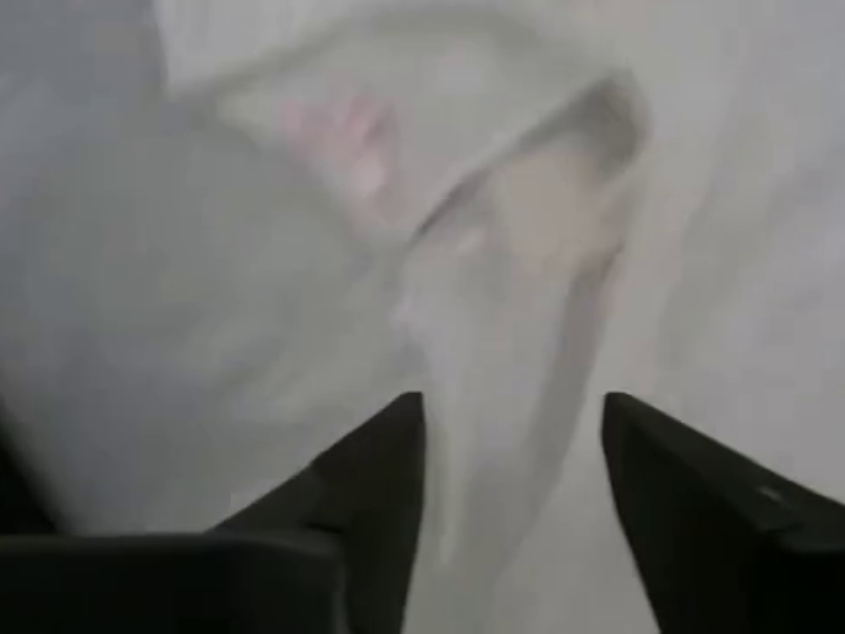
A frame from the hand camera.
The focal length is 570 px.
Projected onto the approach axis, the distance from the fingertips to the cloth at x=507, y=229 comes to 9.8 centimeters.
